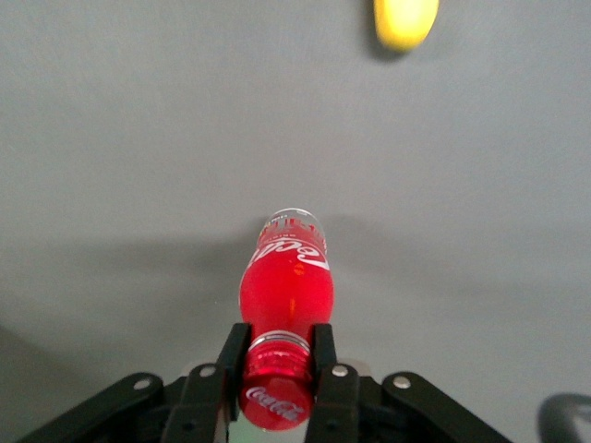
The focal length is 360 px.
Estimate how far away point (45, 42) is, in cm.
31.6
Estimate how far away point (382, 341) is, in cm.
41.3
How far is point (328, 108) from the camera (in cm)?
34.0
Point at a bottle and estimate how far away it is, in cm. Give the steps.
Location: (286, 286)
Edges: (243, 319), (329, 319)
Size in pixels = 329 - 243 = 86 px
Real size ≈ 4.0 cm
Distance from the camera = focal length · real size / size in pixels = 360 · 4.0 / 86 = 16.7 cm
